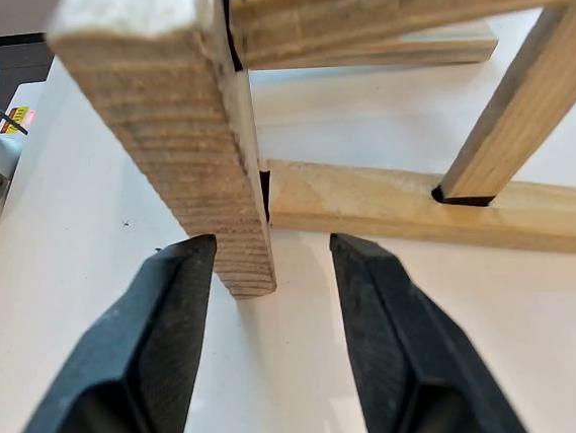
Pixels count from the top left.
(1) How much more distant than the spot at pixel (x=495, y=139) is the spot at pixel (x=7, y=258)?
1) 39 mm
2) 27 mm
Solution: 1) 39 mm
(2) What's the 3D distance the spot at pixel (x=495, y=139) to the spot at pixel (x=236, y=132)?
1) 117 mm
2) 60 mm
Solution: 1) 117 mm
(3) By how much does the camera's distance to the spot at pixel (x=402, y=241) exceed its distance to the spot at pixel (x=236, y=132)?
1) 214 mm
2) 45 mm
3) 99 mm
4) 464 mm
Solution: 3) 99 mm
